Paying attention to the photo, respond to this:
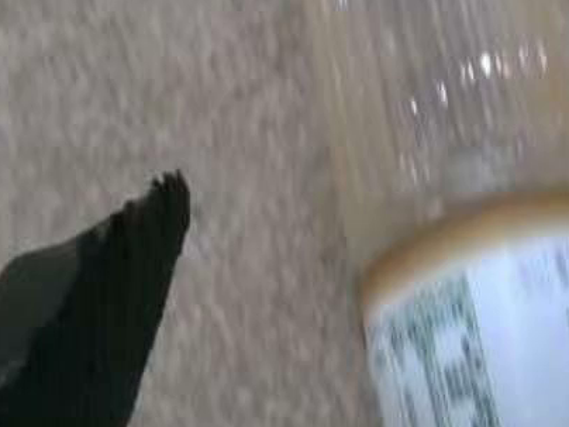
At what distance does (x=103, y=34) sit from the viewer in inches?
7.71

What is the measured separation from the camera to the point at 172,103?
0.191 m

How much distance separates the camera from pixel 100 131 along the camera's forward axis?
18.9 centimetres

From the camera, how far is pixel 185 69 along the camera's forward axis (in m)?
0.193

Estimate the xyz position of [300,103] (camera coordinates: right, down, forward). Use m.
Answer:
(0.005, -0.023, 0.190)

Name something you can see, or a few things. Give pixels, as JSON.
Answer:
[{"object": "clear bottle", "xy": [485, 303]}]

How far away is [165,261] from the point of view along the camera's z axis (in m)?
0.122

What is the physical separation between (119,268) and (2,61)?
10.6 centimetres

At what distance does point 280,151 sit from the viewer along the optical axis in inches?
7.35

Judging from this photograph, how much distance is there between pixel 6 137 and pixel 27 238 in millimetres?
22

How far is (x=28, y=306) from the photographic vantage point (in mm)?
92

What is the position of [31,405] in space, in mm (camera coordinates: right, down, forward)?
(-28, 16, 84)

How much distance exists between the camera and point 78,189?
18.5 centimetres

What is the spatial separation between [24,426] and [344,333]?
0.331 ft

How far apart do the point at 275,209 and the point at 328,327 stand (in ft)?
0.089
